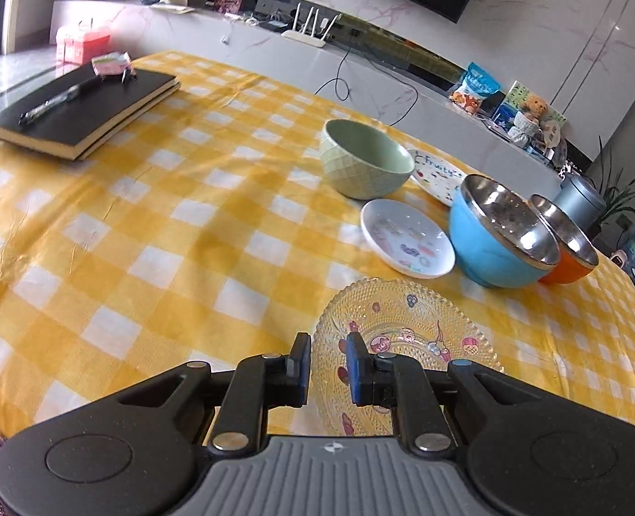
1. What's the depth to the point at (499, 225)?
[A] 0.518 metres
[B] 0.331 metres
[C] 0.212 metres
[B]
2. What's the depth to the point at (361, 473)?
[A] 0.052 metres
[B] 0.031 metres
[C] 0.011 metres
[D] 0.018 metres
[A]
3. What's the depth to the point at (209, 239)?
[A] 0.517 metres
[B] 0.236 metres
[B]
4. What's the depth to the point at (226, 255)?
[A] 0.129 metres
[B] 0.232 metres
[B]
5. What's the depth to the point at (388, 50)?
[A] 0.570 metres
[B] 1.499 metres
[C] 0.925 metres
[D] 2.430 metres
[B]
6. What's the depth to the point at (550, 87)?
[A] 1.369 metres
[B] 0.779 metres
[A]
